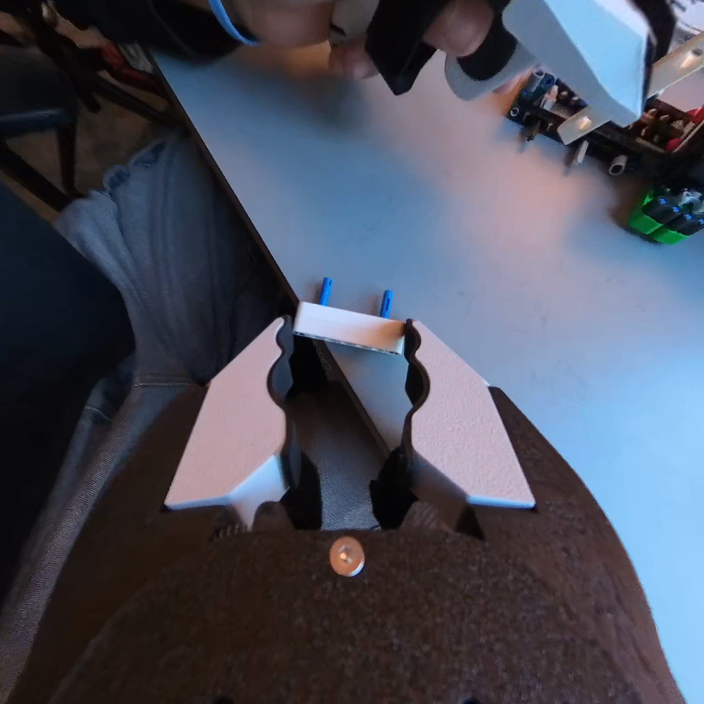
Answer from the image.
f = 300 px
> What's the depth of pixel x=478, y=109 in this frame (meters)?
I'd say 0.195 m.
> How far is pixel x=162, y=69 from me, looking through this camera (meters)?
The camera is 0.185 m from pixel x=162, y=69.
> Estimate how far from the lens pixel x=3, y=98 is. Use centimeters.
The camera is 23.0 cm from pixel x=3, y=98.
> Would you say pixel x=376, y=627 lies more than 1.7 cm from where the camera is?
yes
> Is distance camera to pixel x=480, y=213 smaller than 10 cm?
no
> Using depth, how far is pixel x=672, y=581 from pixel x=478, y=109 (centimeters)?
Close to 27.9 cm.
